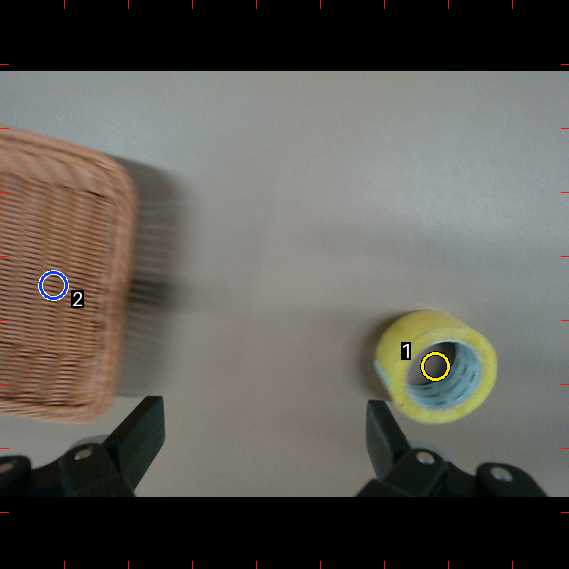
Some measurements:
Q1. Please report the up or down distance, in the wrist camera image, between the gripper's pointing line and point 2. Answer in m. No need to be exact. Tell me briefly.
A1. Around 0.05 m up, I think.

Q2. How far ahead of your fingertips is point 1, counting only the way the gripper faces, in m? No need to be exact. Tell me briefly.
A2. Roughly 0.23 m ahead of the tips.

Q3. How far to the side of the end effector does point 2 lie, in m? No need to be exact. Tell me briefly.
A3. Close to 0.22 m to the left.

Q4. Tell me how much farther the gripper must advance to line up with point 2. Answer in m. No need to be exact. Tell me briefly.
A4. Approximately 0.18 m.

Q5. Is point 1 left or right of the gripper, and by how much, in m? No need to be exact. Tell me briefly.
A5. Looks like 0.18 m to the right.

